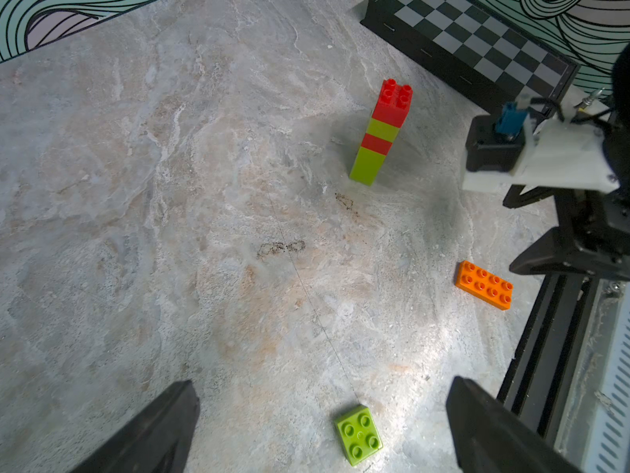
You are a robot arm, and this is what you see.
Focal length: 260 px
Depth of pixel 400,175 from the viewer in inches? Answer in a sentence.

The picture puts pixel 400,175 at a depth of 14.5 inches.

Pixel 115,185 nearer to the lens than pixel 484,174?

No.

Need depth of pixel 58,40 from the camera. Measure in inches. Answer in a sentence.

The z-distance from the camera to pixel 58,40 is 15.4 inches.

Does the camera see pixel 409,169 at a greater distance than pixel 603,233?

Yes.

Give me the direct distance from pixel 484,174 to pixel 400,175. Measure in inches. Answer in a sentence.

From pixel 484,174 to pixel 400,175 it is 6.2 inches.

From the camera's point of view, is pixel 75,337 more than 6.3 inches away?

Yes.

